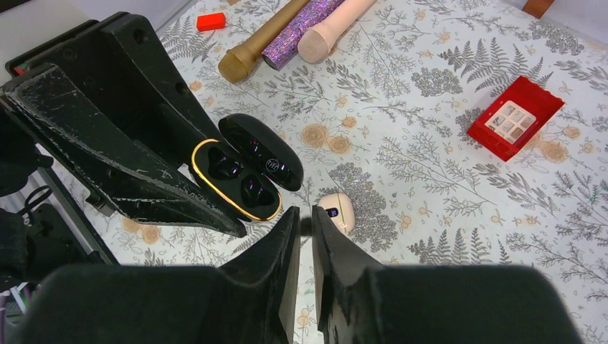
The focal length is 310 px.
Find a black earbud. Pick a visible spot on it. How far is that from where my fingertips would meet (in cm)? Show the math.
Where the fingertips would meet: pixel (305, 213), depth ~ 14.9 cm
Black earbud: pixel (224, 166), depth ~ 16.0 cm
Ahead = object depth - fingertip depth = 16.0 - 14.9 = 1.1 cm
Right of the fingertips ~ -4.2 cm
Down from the fingertips ~ -2.3 cm
Distance = sqrt(ahead**2 + right**2 + down**2) = sqrt(1.1**2 + (-4.2)**2 + (-2.3)**2) = 4.9 cm
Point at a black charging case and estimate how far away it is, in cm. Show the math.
Pixel: (252, 145)
Edge pixels: (215, 139), (280, 196)
Size in the image = sqrt((280 - 215)**2 + (196 - 139)**2) = 86 px
Physical size ~ 4.5 cm
Distance from the camera = focal length * physical size / size in the image = 310 * 4.5 / 86 = 16.2 cm
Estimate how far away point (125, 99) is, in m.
0.175
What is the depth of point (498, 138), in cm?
38.9
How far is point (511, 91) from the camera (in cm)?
42.5
